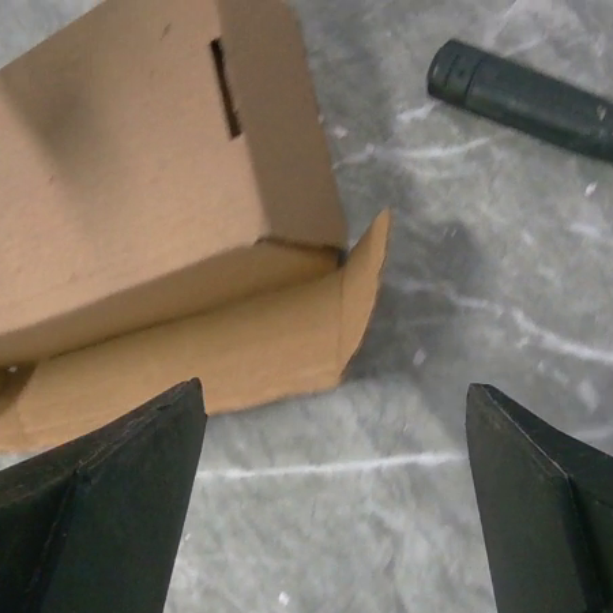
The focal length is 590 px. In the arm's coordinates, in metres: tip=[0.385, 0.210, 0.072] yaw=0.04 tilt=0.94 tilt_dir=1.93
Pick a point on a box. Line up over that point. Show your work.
Box: at (108, 217)
Where the gripper would land: (409, 379)
Error right in the image: about -0.082 m
Error up in the image: about 0.052 m
Image right, in the arm's axes = (cos(yaw), sin(yaw)) = (cos(0.04), sin(0.04)) = (0.999, 0.040)
Image up, in the arm's axes = (-sin(yaw), cos(yaw)) = (-0.040, 0.999)
Move = error right * image right + error up * image up = -0.082 * (0.999, 0.040) + 0.052 * (-0.040, 0.999) = (-0.084, 0.049) m
Goal = tip + move = (0.385, 0.210) + (-0.084, 0.049) = (0.301, 0.259) m
Length of the move = sqrt((-0.084)^2 + 0.049^2) = 0.097 m
Lined up already (within 0.02 m)? 0.097 >= 0.02, so no
